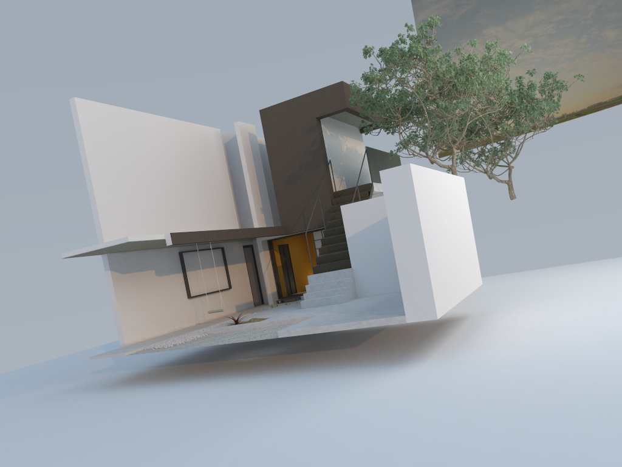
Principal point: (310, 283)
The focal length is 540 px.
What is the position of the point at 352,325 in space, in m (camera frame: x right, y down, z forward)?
(0.67, 0.67, 8.68)

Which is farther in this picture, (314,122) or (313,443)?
(314,122)

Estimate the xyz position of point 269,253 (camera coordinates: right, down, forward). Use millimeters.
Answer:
(-1329, -969, 17124)

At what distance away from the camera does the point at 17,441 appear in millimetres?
8103

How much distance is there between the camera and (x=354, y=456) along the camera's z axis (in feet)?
16.4

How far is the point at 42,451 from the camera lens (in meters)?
7.26

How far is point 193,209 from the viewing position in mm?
15381

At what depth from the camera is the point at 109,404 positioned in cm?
959

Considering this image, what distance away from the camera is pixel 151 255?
13.6m

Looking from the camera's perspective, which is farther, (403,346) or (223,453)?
(403,346)

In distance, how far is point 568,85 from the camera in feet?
71.7

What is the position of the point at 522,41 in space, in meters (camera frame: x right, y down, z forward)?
(8.99, -10.34, 22.83)

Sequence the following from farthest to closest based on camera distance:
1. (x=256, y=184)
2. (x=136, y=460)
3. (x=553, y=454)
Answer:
(x=256, y=184) → (x=136, y=460) → (x=553, y=454)

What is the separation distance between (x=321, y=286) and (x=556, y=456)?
896 centimetres

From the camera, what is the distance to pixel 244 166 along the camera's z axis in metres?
16.7

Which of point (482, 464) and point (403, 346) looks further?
point (403, 346)

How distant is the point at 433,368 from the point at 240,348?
6.75 m

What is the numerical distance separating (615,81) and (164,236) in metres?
18.7

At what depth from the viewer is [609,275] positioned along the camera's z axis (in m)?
14.0

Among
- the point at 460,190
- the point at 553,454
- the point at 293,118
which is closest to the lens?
the point at 553,454

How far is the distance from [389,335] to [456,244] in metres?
2.48

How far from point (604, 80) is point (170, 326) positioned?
62.0 ft

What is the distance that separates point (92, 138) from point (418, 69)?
7.59 metres
